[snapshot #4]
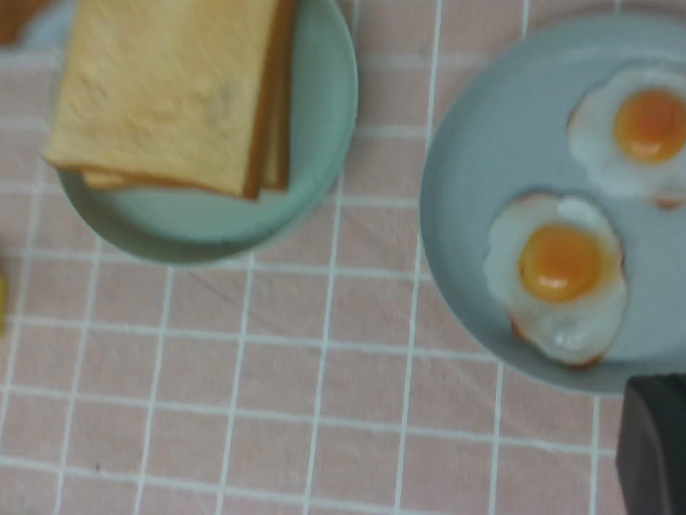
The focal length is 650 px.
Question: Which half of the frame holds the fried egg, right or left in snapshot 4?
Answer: right

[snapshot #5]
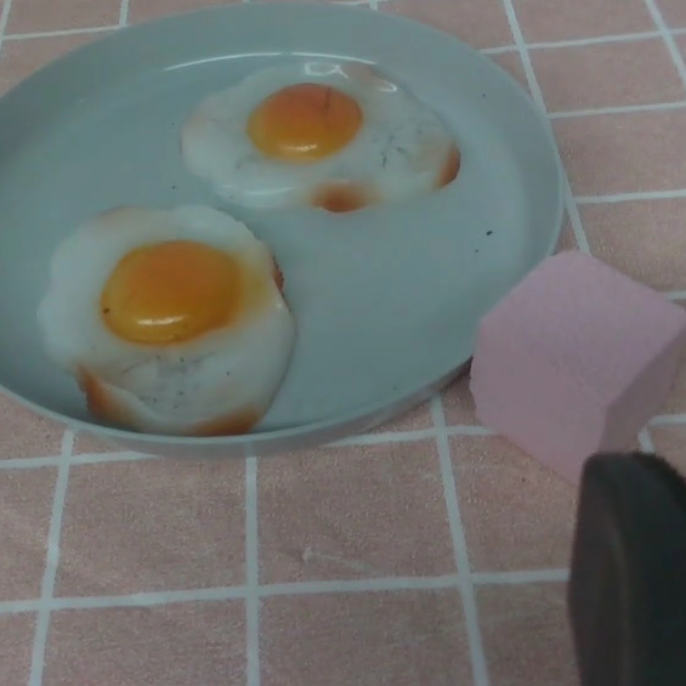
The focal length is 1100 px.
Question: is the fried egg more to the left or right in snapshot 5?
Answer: left

